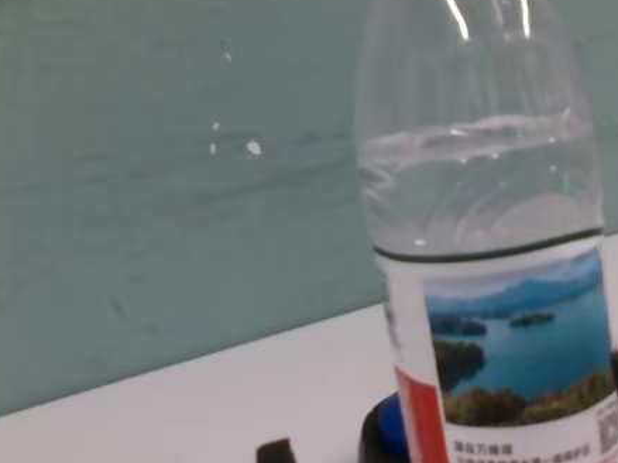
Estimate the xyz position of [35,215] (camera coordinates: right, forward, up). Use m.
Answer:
(-0.158, 0.486, 0.009)

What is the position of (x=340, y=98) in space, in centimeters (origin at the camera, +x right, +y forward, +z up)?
(2.0, 54.7, 8.5)

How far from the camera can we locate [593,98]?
0.610m

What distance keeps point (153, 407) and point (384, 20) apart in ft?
1.024

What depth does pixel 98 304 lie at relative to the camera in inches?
19.99

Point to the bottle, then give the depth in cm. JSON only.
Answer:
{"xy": [488, 236], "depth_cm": 21.0}

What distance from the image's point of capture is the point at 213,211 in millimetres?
526

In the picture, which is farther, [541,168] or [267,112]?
[267,112]

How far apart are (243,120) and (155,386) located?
0.171 meters

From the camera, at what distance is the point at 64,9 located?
18.66 inches

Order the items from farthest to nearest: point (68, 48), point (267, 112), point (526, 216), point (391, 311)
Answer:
point (267, 112) > point (68, 48) > point (391, 311) > point (526, 216)

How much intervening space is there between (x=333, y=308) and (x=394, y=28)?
1.192ft

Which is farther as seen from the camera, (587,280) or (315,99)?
(315,99)

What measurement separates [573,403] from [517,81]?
82 mm

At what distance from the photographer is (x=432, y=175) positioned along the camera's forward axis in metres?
0.213

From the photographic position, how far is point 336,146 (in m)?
0.551

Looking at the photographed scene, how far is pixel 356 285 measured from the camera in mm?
574

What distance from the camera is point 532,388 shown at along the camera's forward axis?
0.711ft
